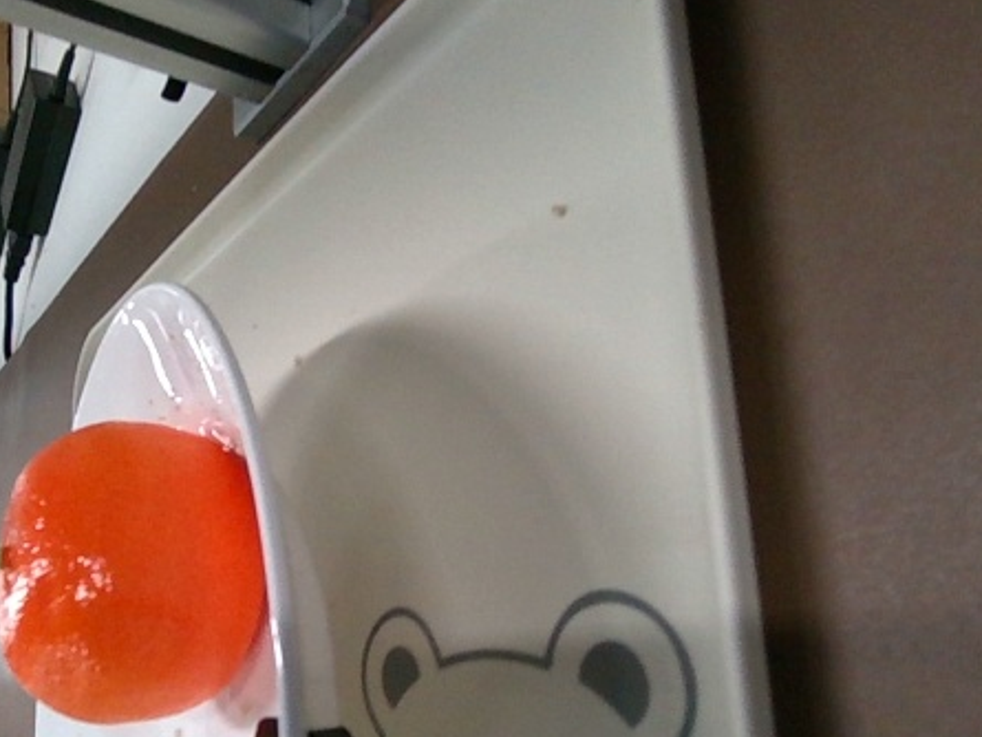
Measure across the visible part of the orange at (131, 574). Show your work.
Actual span: about 7.1 cm
Endpoints: (131, 424), (131, 720)
Apparent span = 720 - 424 = 296 px
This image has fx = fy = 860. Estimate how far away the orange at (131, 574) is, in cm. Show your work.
Depth = focal length * actual span / apparent span = 860 * 7.1 / 296 = 20.6 cm
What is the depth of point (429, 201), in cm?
22.3
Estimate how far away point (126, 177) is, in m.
0.469
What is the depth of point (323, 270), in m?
0.264
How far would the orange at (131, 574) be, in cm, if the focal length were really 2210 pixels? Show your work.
Depth = focal length * actual span / apparent span = 2210 * 7.1 / 296 = 53.0 cm
